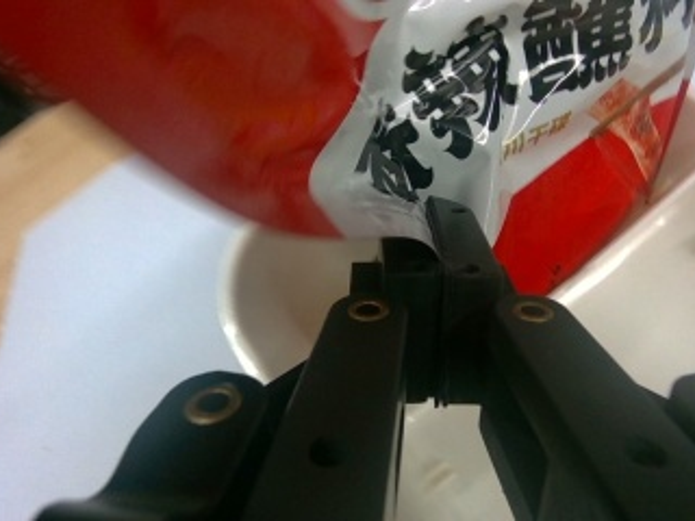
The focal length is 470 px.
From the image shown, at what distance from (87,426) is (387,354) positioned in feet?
0.60

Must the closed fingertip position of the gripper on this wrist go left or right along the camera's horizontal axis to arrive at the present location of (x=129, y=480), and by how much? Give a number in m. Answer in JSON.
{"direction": "left", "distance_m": 0.038}

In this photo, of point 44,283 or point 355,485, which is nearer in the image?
point 355,485

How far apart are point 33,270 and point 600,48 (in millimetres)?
259

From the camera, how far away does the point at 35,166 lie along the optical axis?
0.965 ft

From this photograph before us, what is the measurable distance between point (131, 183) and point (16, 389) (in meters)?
0.11

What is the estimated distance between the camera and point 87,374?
8.37 inches

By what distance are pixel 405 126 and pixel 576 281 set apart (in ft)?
0.38

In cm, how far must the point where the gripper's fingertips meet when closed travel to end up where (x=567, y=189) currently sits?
4.8

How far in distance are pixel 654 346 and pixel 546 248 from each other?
6.3cm

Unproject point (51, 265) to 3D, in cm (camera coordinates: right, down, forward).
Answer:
(-14.3, 0.3, 24.2)

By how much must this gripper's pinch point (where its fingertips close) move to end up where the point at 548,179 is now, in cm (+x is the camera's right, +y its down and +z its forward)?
(3.4, -1.5, 0.4)

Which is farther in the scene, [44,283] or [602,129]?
[44,283]

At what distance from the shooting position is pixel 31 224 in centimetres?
27.6

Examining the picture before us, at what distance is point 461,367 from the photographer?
8.4 cm

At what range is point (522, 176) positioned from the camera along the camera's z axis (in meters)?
0.10

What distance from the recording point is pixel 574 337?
0.220 feet

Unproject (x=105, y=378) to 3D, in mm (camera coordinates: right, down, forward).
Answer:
(-102, 50, 210)

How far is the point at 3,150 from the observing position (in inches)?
12.12

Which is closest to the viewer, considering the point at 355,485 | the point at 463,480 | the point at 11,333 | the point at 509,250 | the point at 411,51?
the point at 355,485

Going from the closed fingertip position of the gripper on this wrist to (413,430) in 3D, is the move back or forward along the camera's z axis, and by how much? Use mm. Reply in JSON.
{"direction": "forward", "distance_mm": 55}

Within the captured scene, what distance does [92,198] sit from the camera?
0.25 metres

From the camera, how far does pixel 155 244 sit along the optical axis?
0.23m

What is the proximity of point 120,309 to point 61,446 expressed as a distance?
0.193 ft

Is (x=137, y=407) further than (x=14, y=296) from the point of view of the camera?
No

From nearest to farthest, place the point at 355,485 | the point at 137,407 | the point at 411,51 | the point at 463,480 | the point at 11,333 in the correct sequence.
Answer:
the point at 355,485 < the point at 411,51 < the point at 463,480 < the point at 137,407 < the point at 11,333

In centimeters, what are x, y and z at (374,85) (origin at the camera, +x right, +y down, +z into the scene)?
(0.5, -2.9, 7.7)
